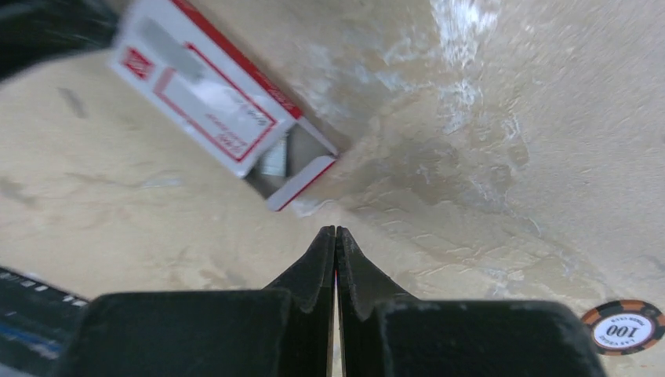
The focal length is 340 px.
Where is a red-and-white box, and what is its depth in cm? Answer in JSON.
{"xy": [176, 59], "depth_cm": 12.5}
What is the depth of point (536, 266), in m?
0.166
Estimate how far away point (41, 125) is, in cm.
16.2
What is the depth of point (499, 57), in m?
0.123
